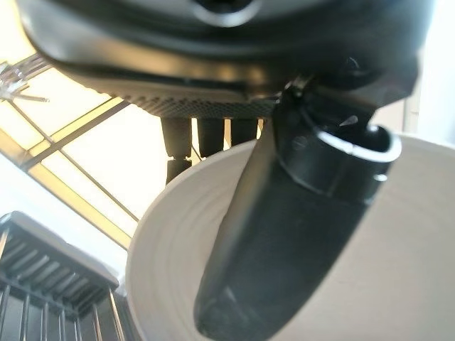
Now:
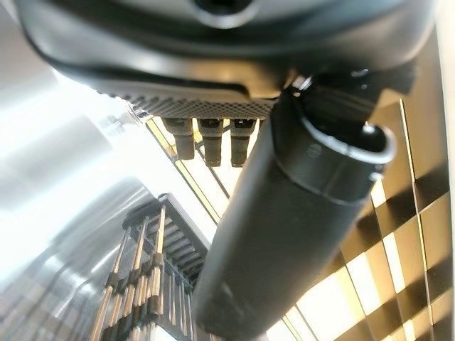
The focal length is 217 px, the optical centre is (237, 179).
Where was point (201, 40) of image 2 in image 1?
on the gripper
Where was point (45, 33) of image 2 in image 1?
on the gripper
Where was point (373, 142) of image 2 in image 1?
on the gripper
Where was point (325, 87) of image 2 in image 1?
on the gripper
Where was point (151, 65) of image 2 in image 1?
on the gripper
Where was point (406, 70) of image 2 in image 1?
on the gripper
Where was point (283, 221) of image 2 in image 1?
on the gripper
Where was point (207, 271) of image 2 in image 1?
on the gripper
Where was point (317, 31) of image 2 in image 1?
on the gripper
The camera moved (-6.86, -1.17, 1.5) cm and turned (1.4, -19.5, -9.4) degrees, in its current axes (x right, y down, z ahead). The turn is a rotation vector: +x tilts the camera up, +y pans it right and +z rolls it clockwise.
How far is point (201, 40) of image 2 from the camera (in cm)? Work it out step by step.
Same point in image 1: it moves with the camera, so can't triangulate
Depth by eye ≈ 4.1 cm
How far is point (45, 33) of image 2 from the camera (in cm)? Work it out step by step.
Same point in image 1: it moves with the camera, so can't triangulate
Depth by eye ≈ 4.1 cm
